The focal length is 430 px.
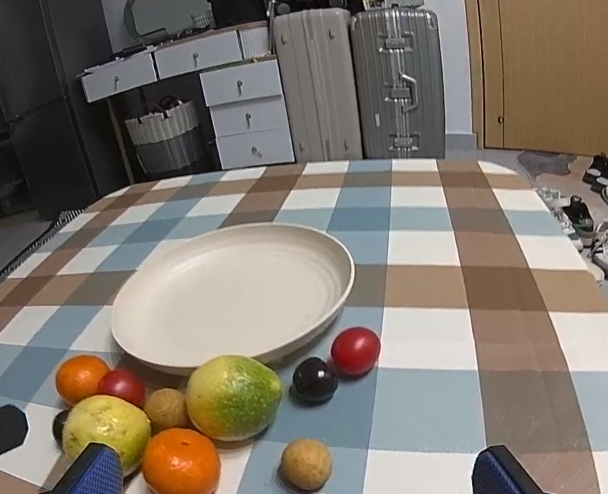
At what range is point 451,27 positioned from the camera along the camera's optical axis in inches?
74.70

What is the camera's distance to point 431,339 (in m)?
0.280

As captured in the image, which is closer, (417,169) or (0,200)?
(417,169)

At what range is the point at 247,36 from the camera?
66.06 inches

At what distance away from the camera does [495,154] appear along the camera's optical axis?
207.1 cm

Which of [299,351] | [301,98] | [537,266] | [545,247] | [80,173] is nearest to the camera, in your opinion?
[299,351]

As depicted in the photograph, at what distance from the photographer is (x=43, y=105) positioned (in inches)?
74.08

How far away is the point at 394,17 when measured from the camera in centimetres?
149.4

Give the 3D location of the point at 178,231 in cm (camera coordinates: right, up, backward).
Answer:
(-15.3, 2.3, -51.1)

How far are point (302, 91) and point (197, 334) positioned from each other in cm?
159.4

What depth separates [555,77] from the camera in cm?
189.1

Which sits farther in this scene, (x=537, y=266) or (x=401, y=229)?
(x=401, y=229)

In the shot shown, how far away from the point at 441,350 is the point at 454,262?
0.118 m

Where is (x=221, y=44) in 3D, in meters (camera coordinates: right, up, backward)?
(-0.345, 0.895, -1.687)

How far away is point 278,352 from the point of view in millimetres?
256

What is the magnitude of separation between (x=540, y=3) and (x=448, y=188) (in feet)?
6.582

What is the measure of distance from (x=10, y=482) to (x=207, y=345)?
0.179 metres
